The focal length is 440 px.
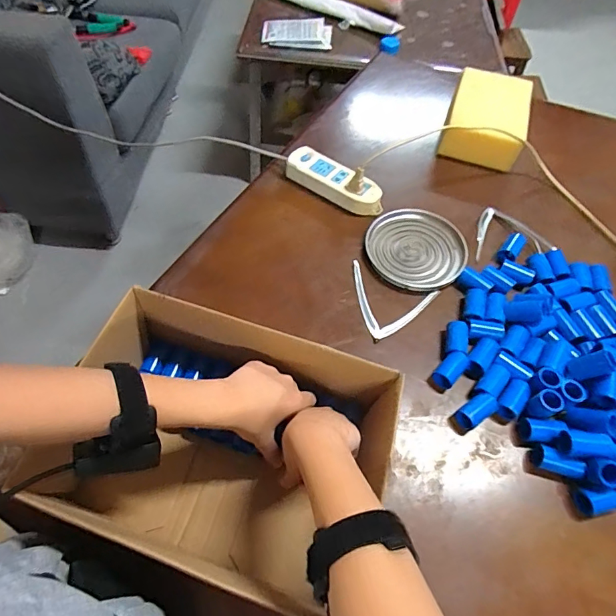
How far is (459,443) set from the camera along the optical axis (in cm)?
52.8

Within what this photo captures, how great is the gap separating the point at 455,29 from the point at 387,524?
1602 millimetres

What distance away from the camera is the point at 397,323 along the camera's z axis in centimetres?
60.5

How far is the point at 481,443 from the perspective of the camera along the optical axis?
52.9 cm

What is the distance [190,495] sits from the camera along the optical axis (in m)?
0.455

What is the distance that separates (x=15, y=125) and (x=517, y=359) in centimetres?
116.9

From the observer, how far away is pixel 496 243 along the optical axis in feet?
2.368

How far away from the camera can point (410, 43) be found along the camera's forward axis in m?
1.362

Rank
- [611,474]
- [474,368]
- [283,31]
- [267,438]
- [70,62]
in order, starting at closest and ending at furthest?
[267,438] < [611,474] < [474,368] < [70,62] < [283,31]

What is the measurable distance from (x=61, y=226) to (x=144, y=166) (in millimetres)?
409

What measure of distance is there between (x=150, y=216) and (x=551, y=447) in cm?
144.7

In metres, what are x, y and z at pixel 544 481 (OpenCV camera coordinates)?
(0.261, 0.192, 0.512)

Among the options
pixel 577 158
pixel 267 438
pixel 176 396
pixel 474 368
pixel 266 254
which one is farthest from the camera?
pixel 577 158

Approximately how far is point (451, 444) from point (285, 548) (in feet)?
0.735

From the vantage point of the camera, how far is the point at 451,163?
0.795m

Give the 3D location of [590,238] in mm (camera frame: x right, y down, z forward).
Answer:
(439, -109, 721)

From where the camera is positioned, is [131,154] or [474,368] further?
[131,154]

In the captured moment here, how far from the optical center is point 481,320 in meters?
0.596

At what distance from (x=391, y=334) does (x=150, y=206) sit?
129.5cm

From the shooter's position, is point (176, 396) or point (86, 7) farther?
point (86, 7)

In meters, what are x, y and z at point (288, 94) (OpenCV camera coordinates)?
(-0.084, -0.891, 1.810)

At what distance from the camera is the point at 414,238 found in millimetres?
675

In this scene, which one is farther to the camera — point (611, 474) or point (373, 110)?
point (373, 110)
